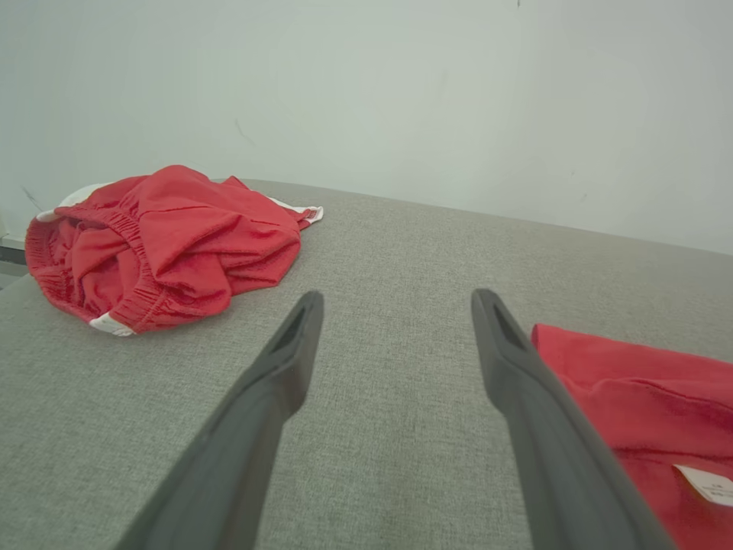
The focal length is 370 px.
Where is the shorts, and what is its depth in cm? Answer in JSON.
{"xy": [163, 244], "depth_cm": 23.1}
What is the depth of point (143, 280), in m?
0.219
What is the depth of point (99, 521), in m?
0.154
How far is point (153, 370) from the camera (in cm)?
20.9
